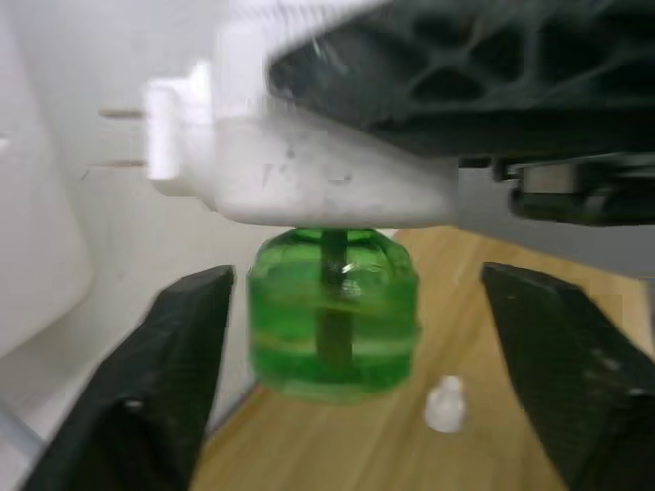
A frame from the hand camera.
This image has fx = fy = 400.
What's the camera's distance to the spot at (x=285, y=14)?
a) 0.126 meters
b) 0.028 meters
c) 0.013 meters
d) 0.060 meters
d) 0.060 meters
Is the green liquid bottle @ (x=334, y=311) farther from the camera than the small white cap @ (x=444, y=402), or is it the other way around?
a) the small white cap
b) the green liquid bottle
a) the small white cap
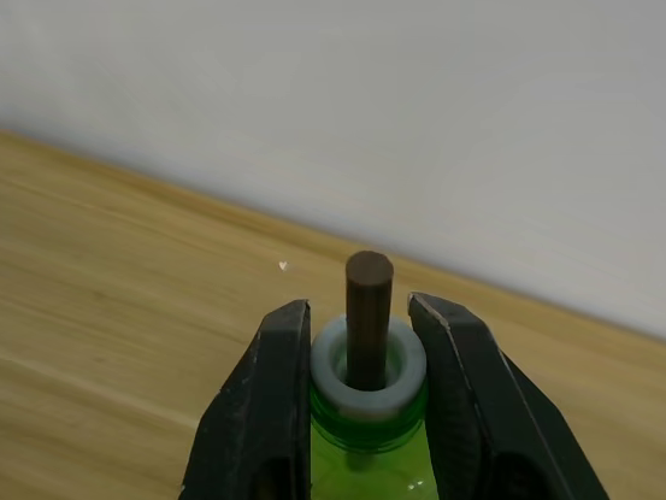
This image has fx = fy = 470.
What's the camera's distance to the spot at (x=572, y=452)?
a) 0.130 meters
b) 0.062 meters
b) 0.062 meters
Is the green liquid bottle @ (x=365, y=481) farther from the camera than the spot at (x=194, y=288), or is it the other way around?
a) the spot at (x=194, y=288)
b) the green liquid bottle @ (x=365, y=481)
a) the spot at (x=194, y=288)
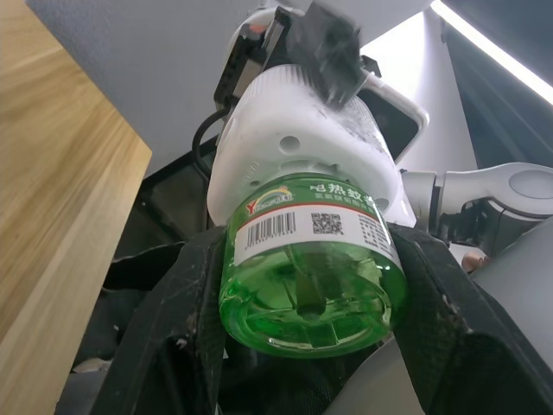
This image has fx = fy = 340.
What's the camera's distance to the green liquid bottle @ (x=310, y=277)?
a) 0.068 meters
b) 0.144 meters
a) 0.068 meters
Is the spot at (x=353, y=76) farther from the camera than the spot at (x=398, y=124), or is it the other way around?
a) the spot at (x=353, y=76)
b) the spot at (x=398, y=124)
b) the spot at (x=398, y=124)
